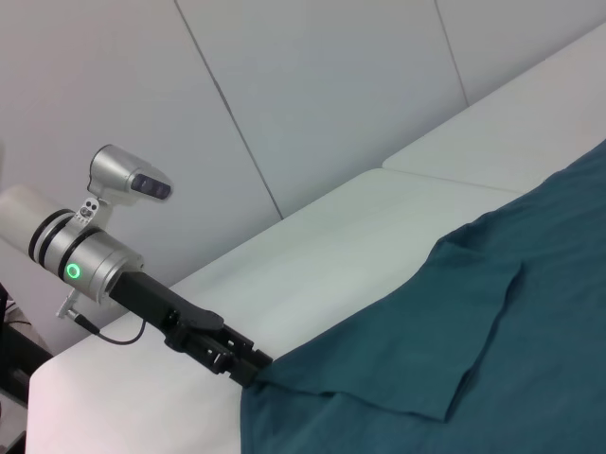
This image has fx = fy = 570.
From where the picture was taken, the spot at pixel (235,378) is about 20 in away.
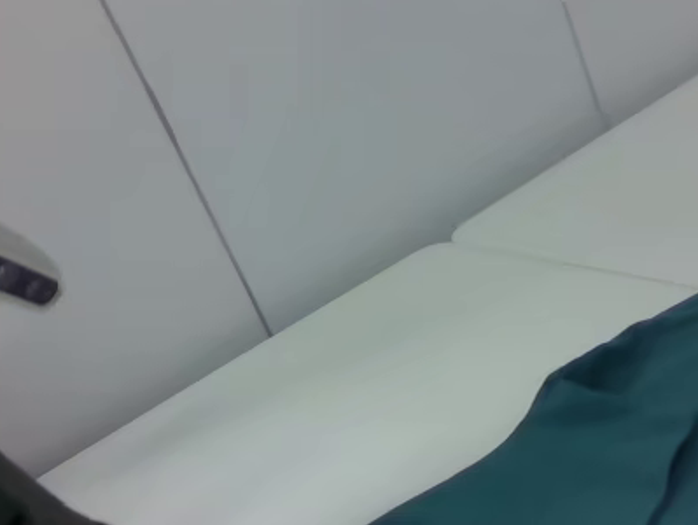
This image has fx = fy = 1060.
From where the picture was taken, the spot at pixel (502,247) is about 34 in away.
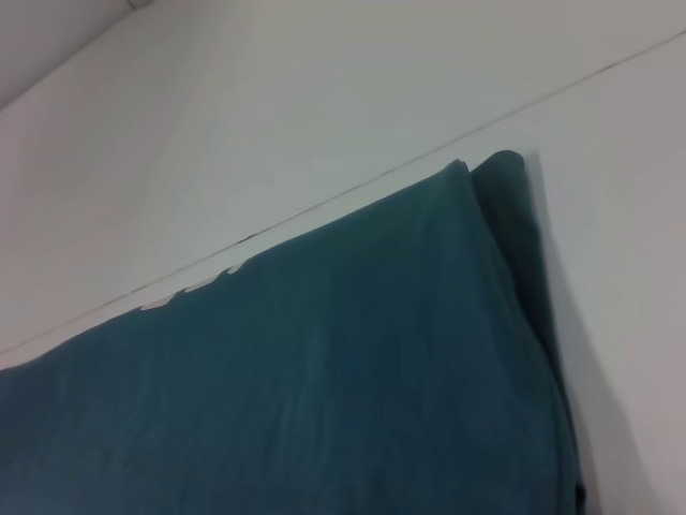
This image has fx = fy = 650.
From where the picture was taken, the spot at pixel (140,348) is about 18 in away.
